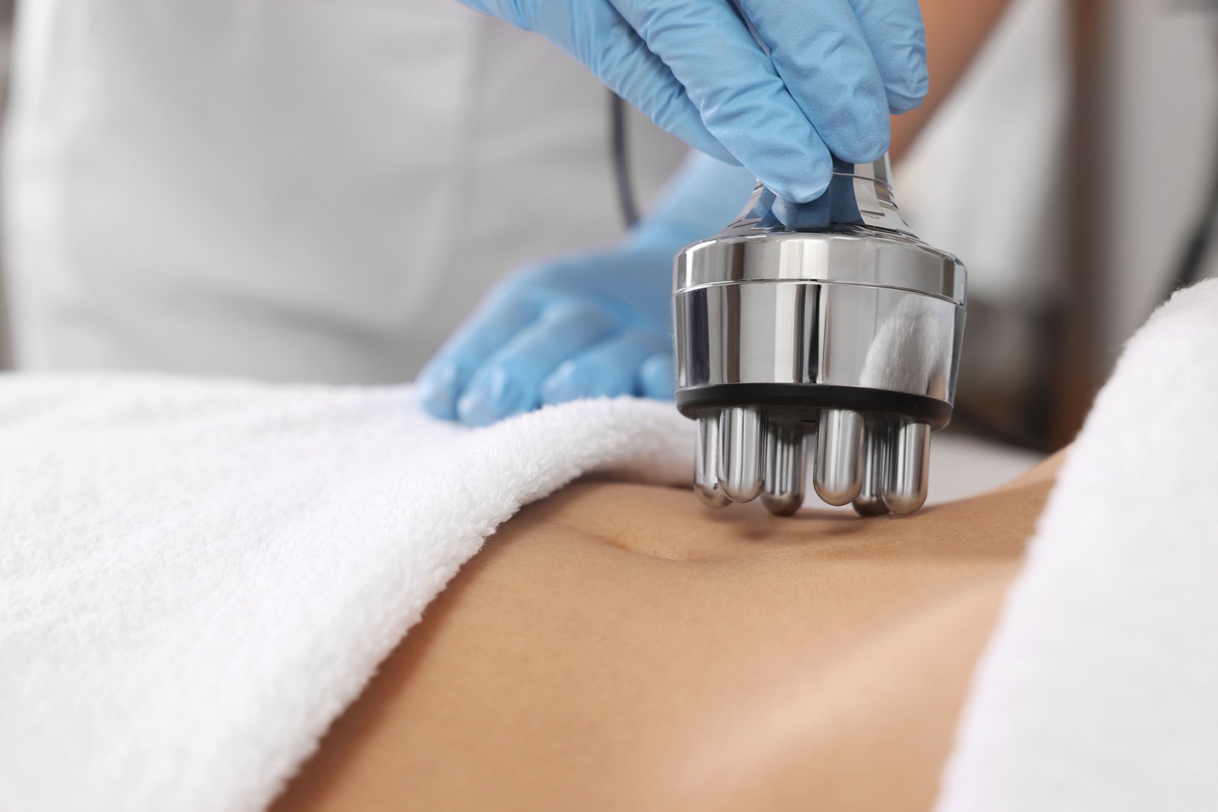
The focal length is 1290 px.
Quick one: depth of the metal handpiece located at [819, 348]? Measure in mm. Don't use digits.
Two hundred sixty-five millimetres.

Is the metal handpiece located at [819, 348] more than 100 millimetres wide, edge to edge? Yes or no?
No.

Of the stainless steel prong located at [838, 455] and the black rubber ring on device, name the bigger one.
The black rubber ring on device.

Let's figure out how wide the stainless steel prong located at [838, 455] is. Measure in mm. Don't use digits.
Nine millimetres.

Distance of the black rubber ring on device from the lens? Measure in mm. Don't use digits.
Two hundred sixty-eight millimetres.

what is distance of the blue latex glove located at [582, 314] to the camera
Measure in mm. Don't use digits.
Four hundred eighty-two millimetres.

